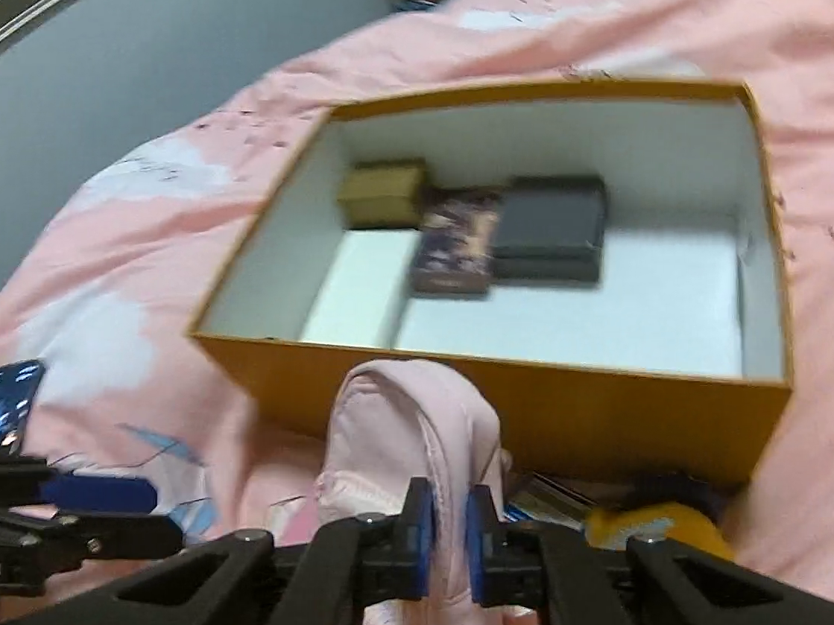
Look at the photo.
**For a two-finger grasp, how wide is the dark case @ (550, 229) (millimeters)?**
73mm

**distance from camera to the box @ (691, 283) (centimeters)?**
34.6cm

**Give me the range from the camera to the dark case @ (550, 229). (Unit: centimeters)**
36.1cm

